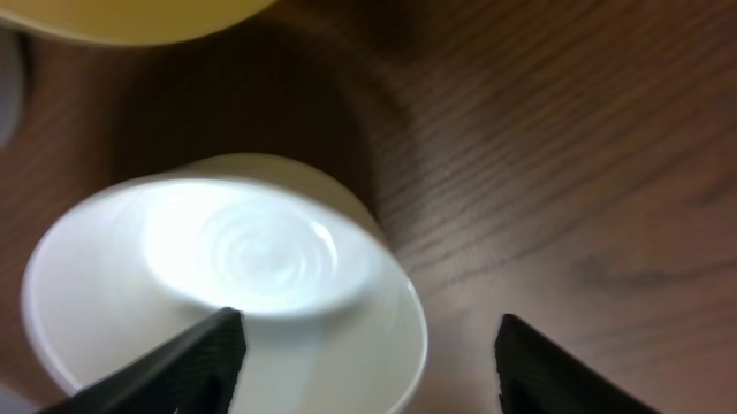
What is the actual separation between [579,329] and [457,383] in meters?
0.065

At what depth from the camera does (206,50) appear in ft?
0.381

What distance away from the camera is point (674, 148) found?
0.132m

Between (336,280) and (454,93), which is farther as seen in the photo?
(336,280)

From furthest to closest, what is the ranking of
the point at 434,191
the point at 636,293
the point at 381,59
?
the point at 636,293
the point at 434,191
the point at 381,59

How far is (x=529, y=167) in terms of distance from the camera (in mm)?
135

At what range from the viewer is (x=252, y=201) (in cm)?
13.5

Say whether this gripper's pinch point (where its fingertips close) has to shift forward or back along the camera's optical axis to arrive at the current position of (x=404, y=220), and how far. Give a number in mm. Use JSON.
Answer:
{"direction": "forward", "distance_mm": 50}

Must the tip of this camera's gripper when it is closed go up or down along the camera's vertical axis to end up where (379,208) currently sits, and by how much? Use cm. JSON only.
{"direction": "up", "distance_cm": 3.4}

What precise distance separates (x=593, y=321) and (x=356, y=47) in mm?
159

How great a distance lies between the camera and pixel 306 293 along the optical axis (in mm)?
159

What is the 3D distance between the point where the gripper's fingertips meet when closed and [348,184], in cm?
6.1

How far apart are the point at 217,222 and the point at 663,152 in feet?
0.541

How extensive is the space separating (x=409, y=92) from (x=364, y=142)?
0.074ft

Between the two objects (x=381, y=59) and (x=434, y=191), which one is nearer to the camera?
(x=381, y=59)

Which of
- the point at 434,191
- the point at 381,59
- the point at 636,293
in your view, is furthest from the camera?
the point at 636,293

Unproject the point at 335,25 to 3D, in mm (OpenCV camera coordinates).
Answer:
(-9, -55, 113)

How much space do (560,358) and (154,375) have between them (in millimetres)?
73

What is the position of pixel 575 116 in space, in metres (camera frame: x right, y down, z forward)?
(0.072, -0.030, 0.127)

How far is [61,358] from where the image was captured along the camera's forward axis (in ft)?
0.389

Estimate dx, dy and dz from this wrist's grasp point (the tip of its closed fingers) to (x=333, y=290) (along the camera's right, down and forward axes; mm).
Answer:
(-13, 1, 62)

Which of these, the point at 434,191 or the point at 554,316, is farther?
the point at 554,316

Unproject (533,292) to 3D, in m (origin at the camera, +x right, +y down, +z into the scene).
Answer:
(0.074, 0.038, 0.163)

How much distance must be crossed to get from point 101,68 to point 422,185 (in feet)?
0.372

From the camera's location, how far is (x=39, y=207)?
0.465 feet

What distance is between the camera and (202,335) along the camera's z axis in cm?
8.0

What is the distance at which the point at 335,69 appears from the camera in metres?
0.119
